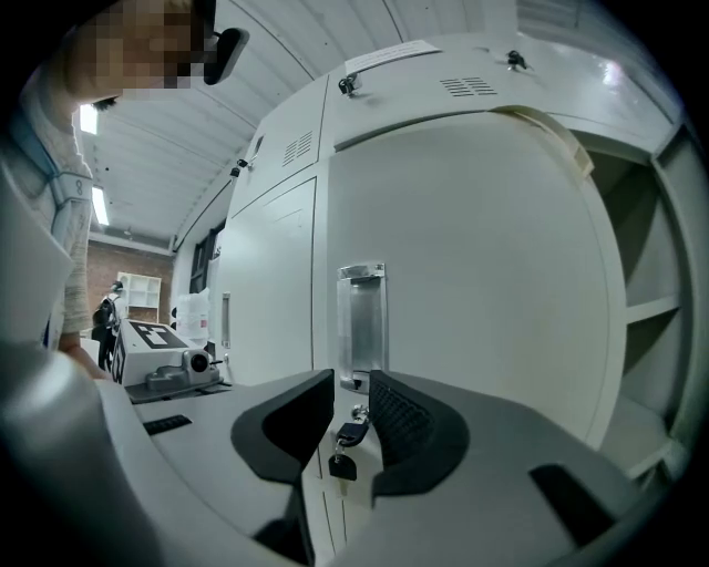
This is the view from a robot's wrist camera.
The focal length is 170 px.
the locker door @ (475, 288) distance from lens (centimetres):
10.5
how much farther the point at (296, 186) is than the point at (440, 352) (centimetres):
10.9
range offset the point at (319, 186) behind the point at (409, 219) (centimetres):
6.0
camera depth of the point at (240, 184) (centimetres):
33.9
